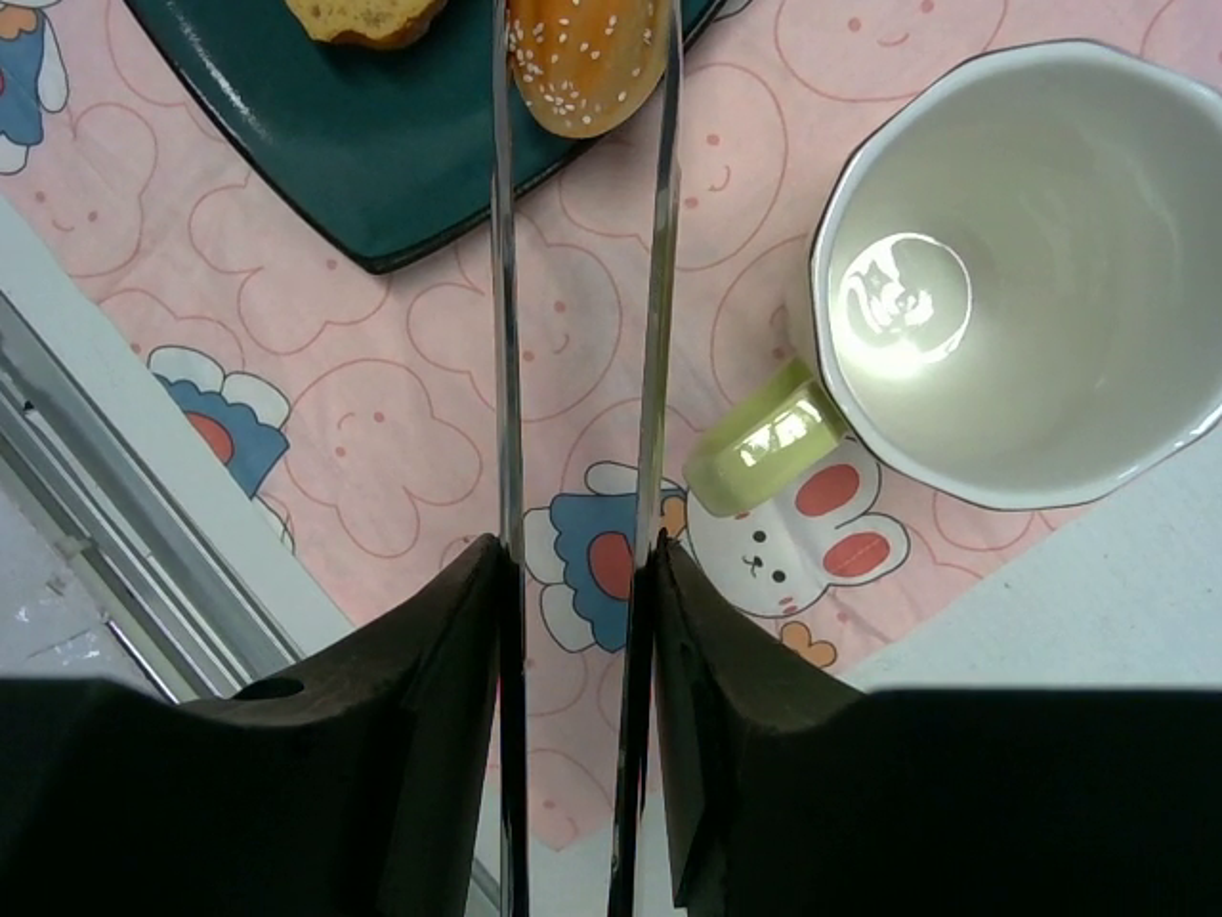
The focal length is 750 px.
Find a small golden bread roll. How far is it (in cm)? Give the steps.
Location: (587, 58)
Edge pixels: (514, 69), (663, 69)
Size in the image = 663 - 514 = 149 px
Actual size ≈ 4.1 cm
Distance = focal length · actual size / size in the image = 750 · 4.1 / 149 = 20.6 cm
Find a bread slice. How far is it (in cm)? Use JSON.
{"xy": [363, 29], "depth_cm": 21.7}
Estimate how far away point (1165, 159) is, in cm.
13.2
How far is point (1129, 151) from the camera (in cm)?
13.5
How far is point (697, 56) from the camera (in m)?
0.235
